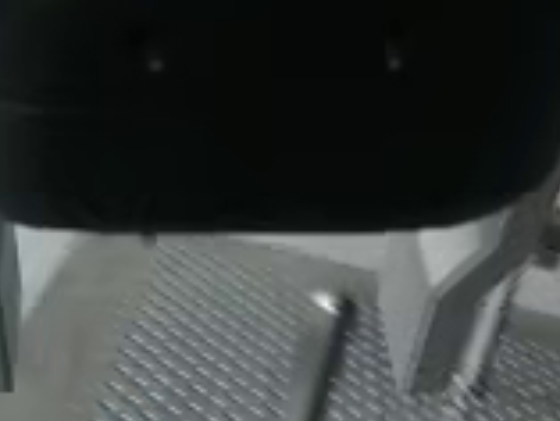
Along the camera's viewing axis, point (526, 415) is 623 mm out.
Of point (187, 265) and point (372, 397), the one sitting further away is point (187, 265).
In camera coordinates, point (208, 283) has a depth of 689 mm.
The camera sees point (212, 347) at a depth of 601 mm.
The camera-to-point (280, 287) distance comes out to 715 mm.
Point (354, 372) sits 619 mm from the camera.
